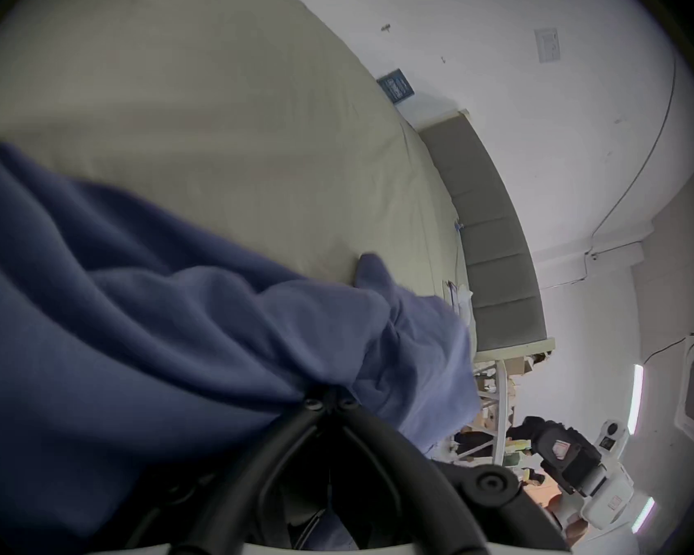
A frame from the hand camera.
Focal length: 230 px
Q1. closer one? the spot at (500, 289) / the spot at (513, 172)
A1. The spot at (500, 289)

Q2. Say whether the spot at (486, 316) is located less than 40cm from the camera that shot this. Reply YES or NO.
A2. NO

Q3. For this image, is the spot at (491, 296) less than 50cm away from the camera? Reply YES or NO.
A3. NO

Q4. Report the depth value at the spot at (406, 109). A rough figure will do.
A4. 101cm

